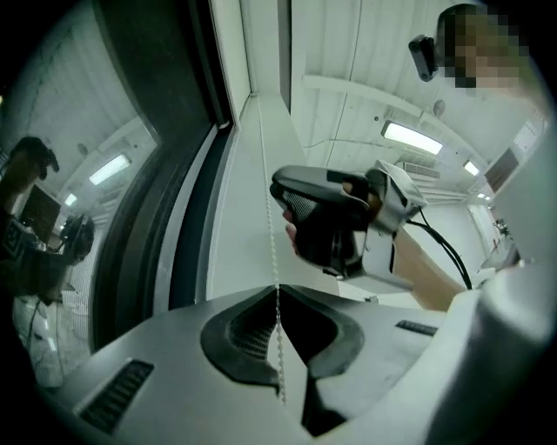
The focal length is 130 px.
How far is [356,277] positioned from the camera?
9.8cm

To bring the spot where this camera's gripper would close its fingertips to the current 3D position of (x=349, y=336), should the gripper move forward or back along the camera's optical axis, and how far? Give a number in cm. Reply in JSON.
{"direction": "back", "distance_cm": 6.9}

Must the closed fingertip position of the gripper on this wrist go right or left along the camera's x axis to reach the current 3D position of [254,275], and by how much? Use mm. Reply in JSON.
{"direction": "left", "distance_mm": 51}

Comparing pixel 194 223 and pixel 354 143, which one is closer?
pixel 194 223

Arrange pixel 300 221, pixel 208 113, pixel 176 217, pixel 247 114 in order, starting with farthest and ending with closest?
pixel 247 114 → pixel 208 113 → pixel 176 217 → pixel 300 221

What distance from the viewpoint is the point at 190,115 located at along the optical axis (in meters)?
0.225

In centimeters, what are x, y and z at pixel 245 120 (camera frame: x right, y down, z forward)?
(-15.3, -47.2, 50.9)

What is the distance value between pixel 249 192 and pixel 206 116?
0.904 ft

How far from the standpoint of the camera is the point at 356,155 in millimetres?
1735

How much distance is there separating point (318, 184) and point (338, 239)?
65 millimetres

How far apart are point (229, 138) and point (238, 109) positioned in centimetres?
21.4

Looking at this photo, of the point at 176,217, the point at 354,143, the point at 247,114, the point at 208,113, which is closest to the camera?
the point at 176,217

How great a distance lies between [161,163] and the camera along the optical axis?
0.174 metres

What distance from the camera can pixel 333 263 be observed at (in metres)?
0.137

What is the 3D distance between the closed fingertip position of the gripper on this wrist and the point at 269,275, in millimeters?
117

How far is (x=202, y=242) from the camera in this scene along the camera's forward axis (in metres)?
0.219

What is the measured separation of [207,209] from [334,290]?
28.3cm

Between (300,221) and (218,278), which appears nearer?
(300,221)

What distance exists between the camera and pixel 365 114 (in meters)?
1.166

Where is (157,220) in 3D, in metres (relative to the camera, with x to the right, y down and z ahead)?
(-0.197, -0.003, 0.170)

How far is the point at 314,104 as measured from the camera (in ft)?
3.702

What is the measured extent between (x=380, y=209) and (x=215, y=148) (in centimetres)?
42.1

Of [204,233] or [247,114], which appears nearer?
[204,233]

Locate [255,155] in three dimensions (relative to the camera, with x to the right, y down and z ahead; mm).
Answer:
(-71, -204, 370)

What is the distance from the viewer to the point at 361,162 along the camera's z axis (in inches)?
72.86

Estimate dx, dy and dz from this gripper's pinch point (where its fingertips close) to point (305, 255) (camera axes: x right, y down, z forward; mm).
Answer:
(23, -15, 36)

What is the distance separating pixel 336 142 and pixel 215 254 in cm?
198.5
